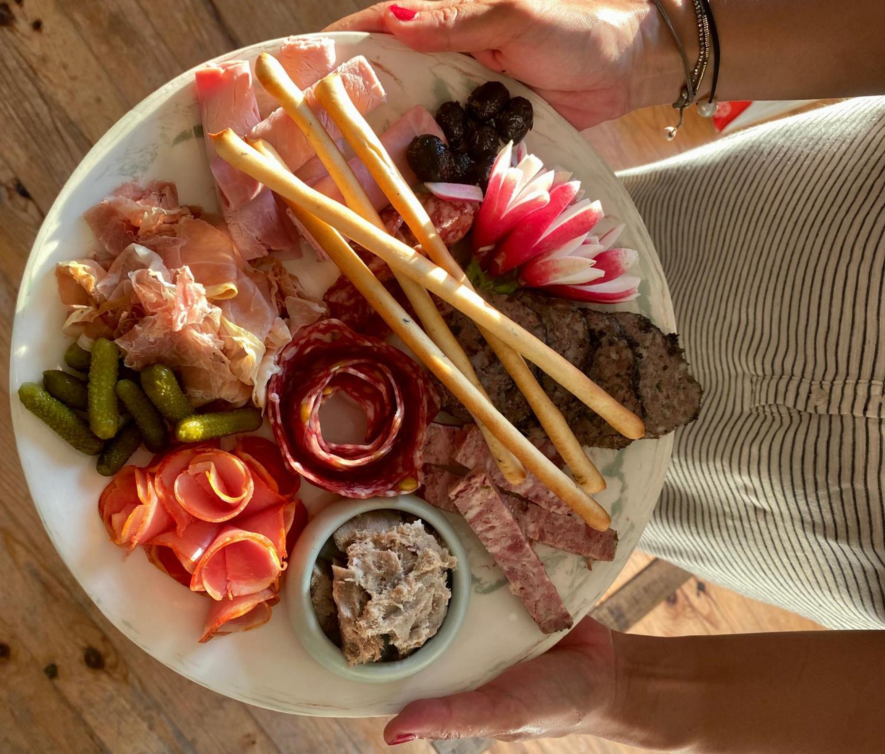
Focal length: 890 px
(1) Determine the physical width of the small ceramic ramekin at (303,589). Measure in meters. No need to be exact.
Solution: around 0.08 meters
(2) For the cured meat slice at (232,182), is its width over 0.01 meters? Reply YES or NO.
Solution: YES
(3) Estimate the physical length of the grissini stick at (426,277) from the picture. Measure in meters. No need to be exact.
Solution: around 0.22 meters
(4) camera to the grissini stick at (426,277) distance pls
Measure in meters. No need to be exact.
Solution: around 0.38 meters
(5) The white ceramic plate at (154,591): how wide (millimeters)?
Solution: around 298 millimeters
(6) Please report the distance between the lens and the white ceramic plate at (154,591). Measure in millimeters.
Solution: around 386 millimeters
